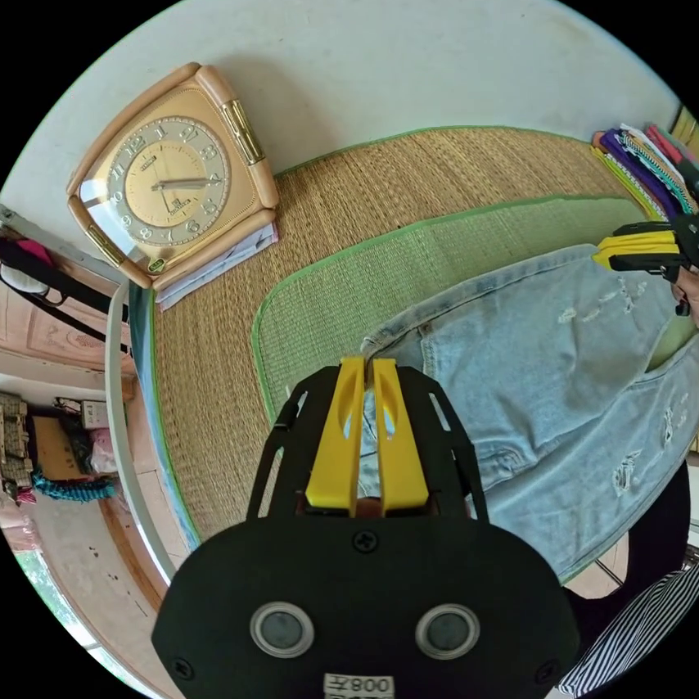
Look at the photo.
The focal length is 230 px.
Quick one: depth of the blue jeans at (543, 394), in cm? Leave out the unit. 29.8
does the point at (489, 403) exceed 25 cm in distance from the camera yes
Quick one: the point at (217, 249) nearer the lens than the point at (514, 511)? no
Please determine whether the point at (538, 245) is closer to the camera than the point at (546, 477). no
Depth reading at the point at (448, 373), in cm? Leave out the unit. 33.2
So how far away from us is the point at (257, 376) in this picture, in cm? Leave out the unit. 41.4
